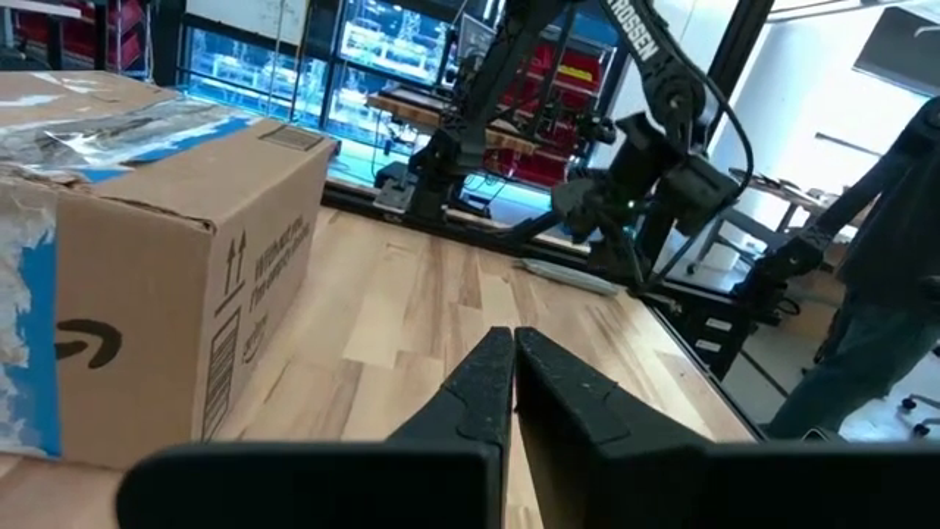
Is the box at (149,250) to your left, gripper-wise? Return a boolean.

true

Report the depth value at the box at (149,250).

21.5 centimeters

